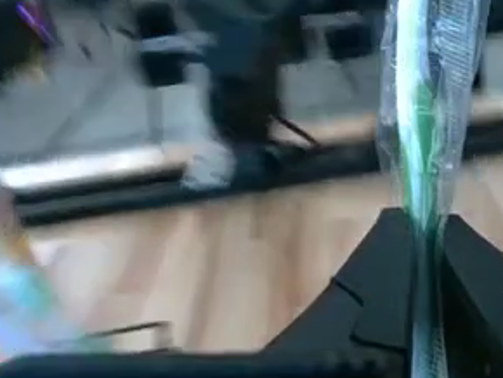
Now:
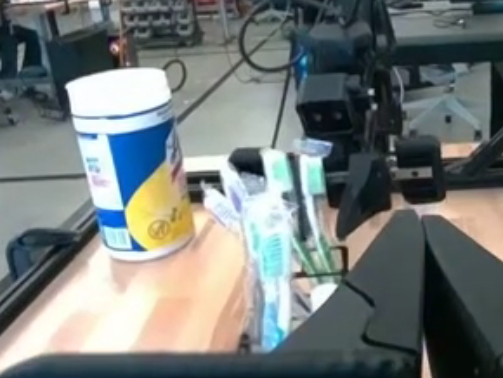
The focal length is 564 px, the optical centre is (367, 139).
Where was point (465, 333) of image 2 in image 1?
on the gripper
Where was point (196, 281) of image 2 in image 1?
hidden
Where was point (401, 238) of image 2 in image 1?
on the gripper
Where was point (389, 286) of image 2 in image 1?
on the gripper
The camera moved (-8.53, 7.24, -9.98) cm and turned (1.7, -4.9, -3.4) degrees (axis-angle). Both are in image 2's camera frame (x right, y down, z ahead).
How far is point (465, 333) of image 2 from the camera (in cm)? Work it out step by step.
Same point in image 1: it moves with the camera, so can't triangulate
Depth by eye ≈ 7.2 cm
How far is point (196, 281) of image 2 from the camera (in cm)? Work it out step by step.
Same point in image 1: hidden, so can't triangulate
Depth by eye ≈ 54.6 cm
